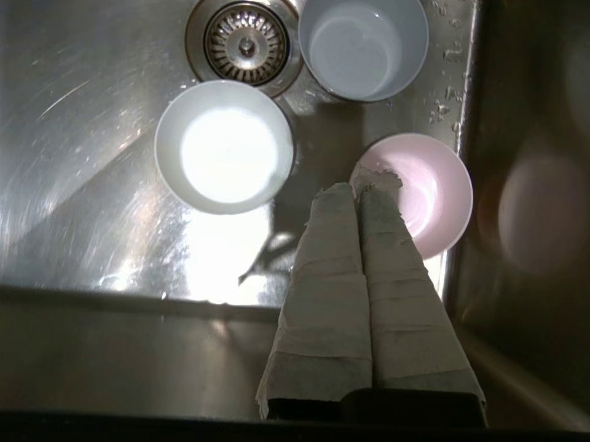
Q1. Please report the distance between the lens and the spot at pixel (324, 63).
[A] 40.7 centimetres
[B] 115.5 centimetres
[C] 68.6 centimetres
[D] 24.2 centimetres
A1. [A]

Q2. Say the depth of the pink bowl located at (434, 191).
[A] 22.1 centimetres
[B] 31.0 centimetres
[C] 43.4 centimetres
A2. [C]

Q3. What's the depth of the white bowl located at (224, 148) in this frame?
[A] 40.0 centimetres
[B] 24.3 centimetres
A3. [A]

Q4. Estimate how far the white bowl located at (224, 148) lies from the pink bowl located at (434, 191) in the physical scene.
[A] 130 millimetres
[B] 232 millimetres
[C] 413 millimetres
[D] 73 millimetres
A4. [B]

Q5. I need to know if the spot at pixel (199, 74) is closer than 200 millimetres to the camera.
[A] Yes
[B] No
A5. [B]

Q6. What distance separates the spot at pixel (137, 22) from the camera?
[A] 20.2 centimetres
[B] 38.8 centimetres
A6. [B]

